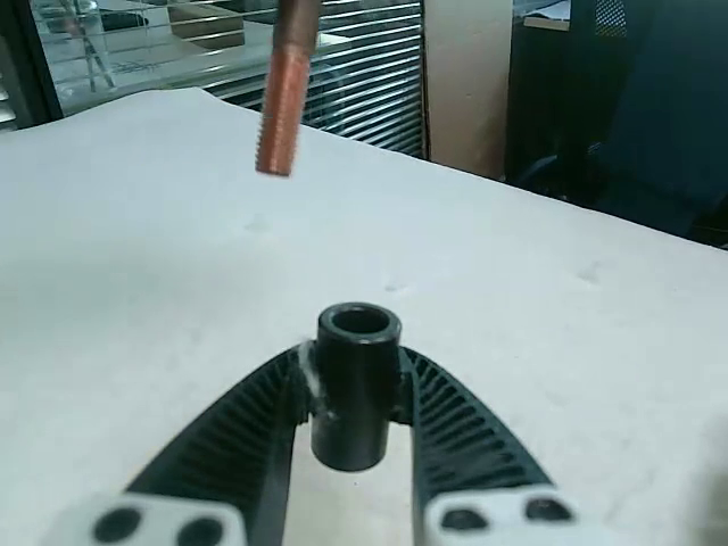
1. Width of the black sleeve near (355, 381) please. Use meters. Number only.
0.023
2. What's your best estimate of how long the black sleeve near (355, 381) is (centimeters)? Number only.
4.3
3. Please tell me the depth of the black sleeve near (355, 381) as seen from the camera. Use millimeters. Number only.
122
